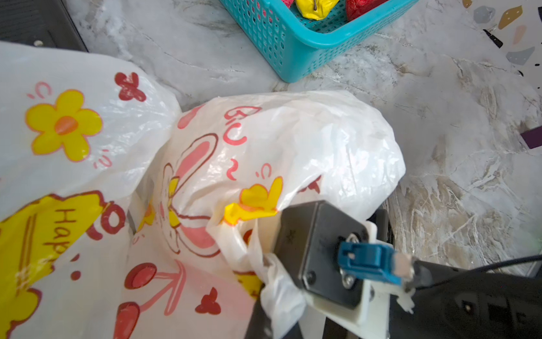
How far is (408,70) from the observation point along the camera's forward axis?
1.176ft

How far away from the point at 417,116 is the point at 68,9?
18.95 inches

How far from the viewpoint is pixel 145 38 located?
26.9 centimetres

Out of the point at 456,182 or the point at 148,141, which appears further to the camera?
the point at 456,182

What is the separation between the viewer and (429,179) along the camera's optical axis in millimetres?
304

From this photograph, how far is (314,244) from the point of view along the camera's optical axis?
3.30 inches

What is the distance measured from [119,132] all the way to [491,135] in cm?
52.3

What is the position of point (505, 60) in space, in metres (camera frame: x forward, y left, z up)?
(0.431, -0.479, 0.209)

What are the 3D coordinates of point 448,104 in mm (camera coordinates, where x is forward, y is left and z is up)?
(358, -300, 102)

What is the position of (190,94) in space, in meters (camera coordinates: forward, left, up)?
(0.261, 0.096, 0.084)

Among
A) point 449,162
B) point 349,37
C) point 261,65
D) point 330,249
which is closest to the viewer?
point 330,249

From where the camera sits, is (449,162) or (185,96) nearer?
(185,96)

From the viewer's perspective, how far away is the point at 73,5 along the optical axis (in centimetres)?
26.1

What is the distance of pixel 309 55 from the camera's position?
22.7cm

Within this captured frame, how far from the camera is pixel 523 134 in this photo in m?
0.376

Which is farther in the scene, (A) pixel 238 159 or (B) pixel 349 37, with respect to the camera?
(B) pixel 349 37

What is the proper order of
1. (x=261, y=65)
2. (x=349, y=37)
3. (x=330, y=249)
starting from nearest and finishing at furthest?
(x=330, y=249)
(x=349, y=37)
(x=261, y=65)

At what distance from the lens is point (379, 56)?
0.353m

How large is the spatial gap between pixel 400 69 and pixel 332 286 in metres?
0.388

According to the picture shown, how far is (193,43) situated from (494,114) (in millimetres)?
511

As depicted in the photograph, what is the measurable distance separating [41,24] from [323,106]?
0.241m

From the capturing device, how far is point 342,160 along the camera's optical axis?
0.122 metres

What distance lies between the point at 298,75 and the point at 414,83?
0.221 meters
